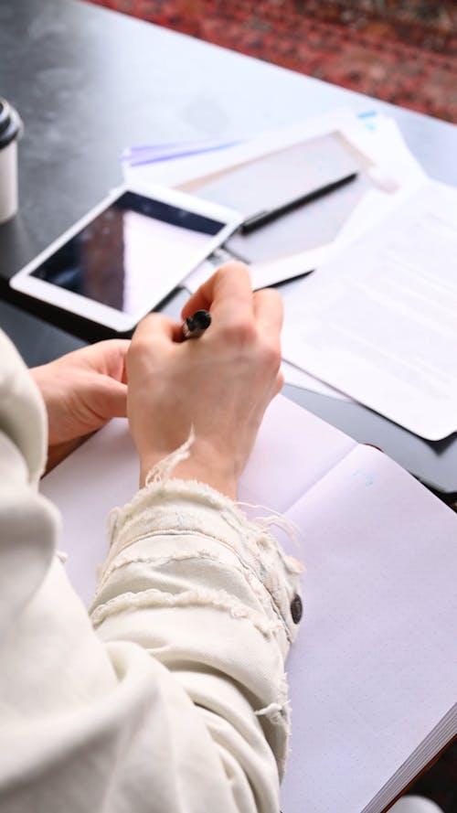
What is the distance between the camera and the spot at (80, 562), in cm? Roughly 95.7 centimetres from the viewpoint.
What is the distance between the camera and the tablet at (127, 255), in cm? Roughly 112.9 centimetres from the viewpoint.
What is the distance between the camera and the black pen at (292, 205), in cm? Roughly 118.0 centimetres from the viewpoint.
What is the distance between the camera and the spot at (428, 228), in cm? Roughly 115.4 centimetres from the viewpoint.
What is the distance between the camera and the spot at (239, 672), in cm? Roughly 81.9 centimetres from the viewpoint.
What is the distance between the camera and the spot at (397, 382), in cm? Roughly 103.6 centimetres from the viewpoint.
